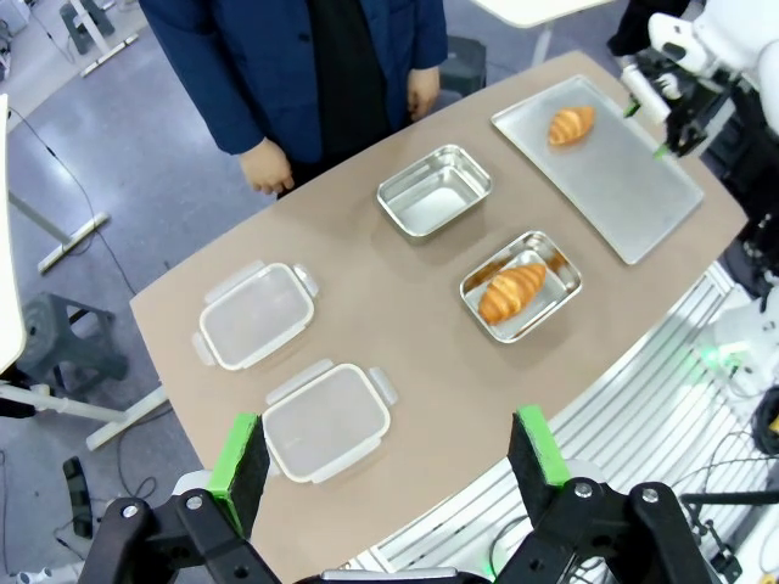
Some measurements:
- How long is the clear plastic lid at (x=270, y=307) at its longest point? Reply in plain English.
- At its longest, the clear plastic lid at (x=270, y=307) measures roughly 7.6 inches.
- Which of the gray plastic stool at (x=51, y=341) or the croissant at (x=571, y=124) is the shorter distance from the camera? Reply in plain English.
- From the camera's viewpoint, the closer of the gray plastic stool at (x=51, y=341) and the croissant at (x=571, y=124) is the croissant.
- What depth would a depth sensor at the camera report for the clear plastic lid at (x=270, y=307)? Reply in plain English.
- Measured from the camera, the clear plastic lid at (x=270, y=307) is 28.6 inches away.
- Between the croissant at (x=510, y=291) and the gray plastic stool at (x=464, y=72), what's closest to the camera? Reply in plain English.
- When the croissant at (x=510, y=291) and the gray plastic stool at (x=464, y=72) are compared by distance to the camera, the closer is the croissant.
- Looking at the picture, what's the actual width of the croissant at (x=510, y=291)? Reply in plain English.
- In reality, the croissant at (x=510, y=291) is 2.7 inches wide.
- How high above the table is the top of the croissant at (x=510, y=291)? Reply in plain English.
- The top of the croissant at (x=510, y=291) is 2.0 inches above the table.
